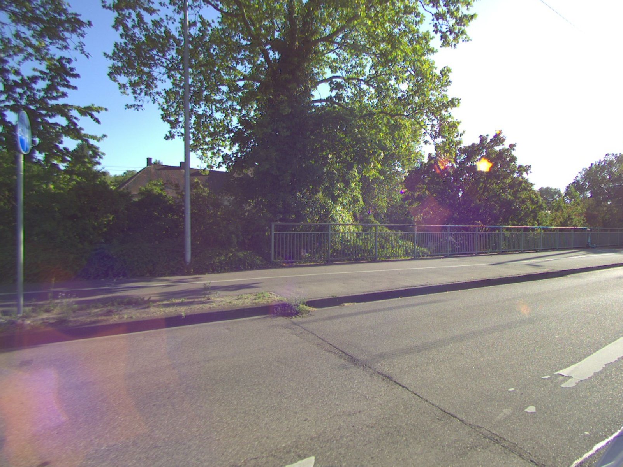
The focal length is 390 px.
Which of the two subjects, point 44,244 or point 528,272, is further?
point 528,272

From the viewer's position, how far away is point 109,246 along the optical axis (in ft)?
32.8

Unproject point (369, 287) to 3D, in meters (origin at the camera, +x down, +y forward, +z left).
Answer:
(1.15, 8.50, -1.29)

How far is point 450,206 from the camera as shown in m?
28.5

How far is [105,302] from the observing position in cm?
674

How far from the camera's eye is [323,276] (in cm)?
997

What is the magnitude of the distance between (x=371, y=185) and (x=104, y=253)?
1115 inches

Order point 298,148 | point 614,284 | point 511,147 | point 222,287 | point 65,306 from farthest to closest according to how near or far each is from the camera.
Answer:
point 511,147, point 298,148, point 614,284, point 222,287, point 65,306

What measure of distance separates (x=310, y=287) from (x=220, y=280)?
7.52ft

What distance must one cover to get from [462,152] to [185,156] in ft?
93.1

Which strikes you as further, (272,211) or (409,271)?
(272,211)

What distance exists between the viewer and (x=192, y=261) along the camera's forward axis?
1063 cm

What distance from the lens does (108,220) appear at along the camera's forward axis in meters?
10.9

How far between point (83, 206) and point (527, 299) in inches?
437

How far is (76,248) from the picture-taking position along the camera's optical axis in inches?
385

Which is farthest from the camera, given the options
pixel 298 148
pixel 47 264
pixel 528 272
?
pixel 298 148

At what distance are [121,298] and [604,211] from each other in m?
34.2

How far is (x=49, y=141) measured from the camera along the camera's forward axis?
44.2 feet

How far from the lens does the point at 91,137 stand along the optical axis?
15.2 metres

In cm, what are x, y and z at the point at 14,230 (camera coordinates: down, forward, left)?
(-7, 1043, 768)

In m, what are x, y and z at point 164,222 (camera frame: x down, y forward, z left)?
(-0.35, 12.24, 4.55)

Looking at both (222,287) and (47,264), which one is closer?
(222,287)

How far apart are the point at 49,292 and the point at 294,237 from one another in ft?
23.3
